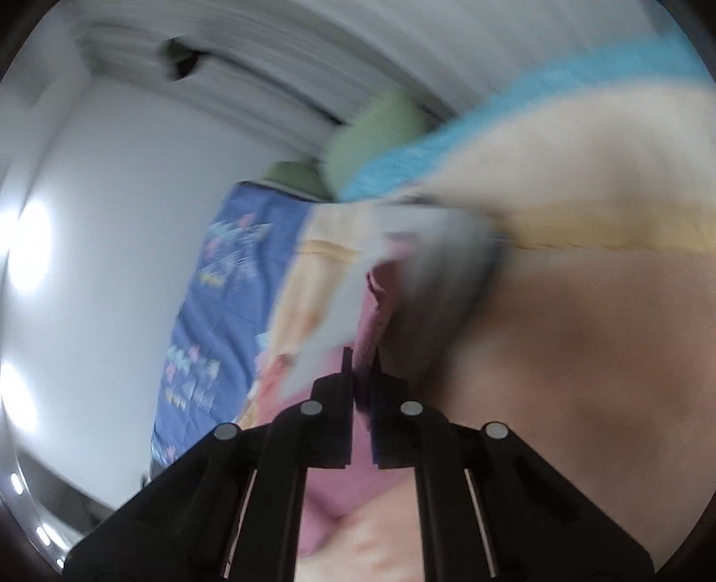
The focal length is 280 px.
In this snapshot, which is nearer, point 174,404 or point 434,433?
point 434,433

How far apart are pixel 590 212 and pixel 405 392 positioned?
0.455ft

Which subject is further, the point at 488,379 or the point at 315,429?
the point at 488,379

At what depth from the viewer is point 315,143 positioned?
43.40 inches

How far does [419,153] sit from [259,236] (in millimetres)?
757

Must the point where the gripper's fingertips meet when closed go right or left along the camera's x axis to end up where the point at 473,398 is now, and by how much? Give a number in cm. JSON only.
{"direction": "right", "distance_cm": 6.3}

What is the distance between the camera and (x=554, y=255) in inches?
5.01

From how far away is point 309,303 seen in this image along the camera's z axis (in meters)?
0.551

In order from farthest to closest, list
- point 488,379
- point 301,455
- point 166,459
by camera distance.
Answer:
1. point 166,459
2. point 488,379
3. point 301,455

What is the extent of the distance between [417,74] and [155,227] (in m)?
1.280

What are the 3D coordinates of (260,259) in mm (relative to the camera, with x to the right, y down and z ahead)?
(-388, -96, 1030)

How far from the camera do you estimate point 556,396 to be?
0.311 feet

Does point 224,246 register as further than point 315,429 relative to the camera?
Yes

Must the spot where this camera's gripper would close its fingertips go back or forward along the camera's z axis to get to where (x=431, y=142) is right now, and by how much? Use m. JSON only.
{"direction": "forward", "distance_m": 0.355}

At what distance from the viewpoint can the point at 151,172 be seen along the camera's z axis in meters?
1.025

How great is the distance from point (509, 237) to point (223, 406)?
1.169 m

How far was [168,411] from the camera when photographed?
958mm

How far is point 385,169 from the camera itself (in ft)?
1.920

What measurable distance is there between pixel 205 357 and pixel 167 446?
587 mm

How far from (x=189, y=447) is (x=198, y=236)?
101.2 centimetres

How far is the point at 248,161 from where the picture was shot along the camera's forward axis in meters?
1.235

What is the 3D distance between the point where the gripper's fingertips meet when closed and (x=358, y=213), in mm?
466

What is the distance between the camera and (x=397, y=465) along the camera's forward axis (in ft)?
0.219

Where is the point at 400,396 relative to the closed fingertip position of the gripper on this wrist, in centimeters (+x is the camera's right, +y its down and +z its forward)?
(1.3, 0.2, -4.1)

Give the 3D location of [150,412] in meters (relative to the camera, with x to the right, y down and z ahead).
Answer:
(-1.076, 0.660, 0.990)

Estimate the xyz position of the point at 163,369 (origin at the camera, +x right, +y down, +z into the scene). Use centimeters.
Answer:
(-95.3, 41.4, 103.7)

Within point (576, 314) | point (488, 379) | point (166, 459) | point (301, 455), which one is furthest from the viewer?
point (166, 459)
